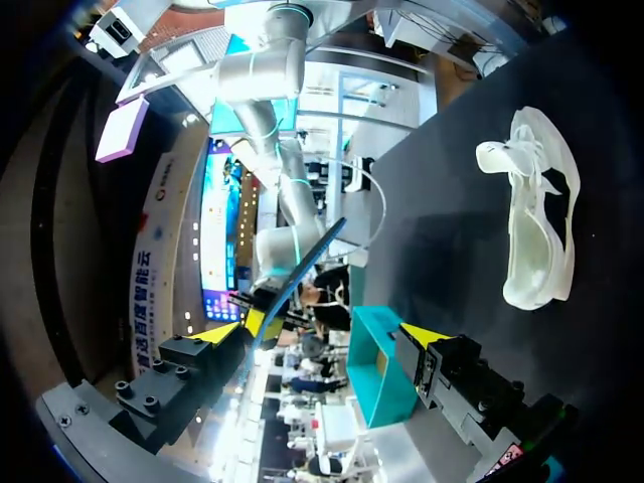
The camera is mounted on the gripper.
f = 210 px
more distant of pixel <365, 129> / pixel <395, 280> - Pixel <365, 129>.
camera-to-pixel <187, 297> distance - 18 ft.
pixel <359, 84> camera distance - 7 ft.
